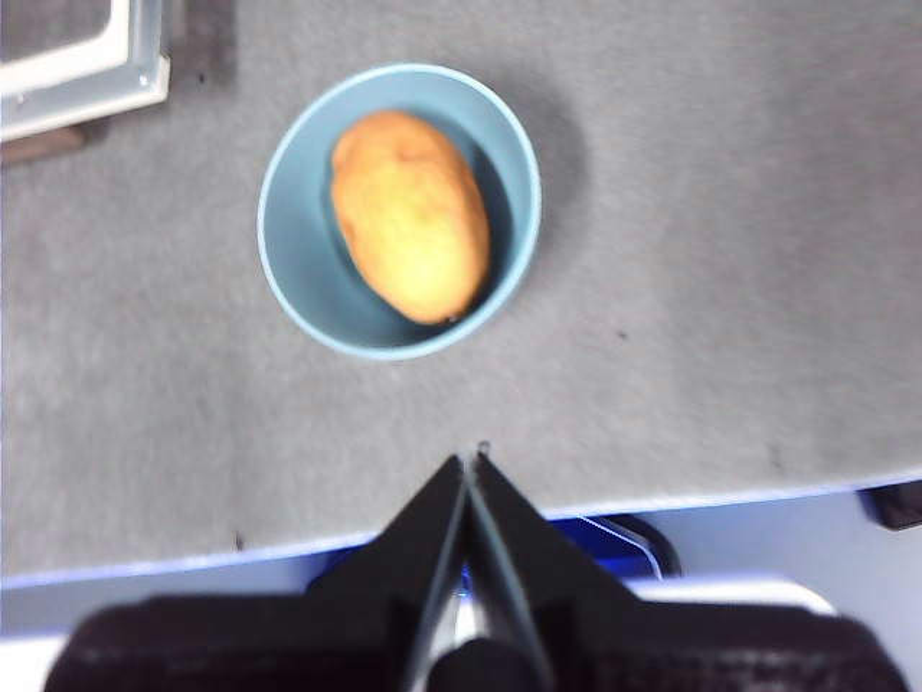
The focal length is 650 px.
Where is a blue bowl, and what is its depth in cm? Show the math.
Position in the image: (319, 287)
Edges: (399, 65), (399, 358)
Apparent size = 358 − 65 = 293 px
True size ≈ 12.1 cm
Distance = focal length × true size ÷ apparent size = 650 × 12.1 ÷ 293 = 26.8 cm
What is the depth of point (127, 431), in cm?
34.6
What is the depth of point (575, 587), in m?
0.082
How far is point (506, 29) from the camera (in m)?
0.320
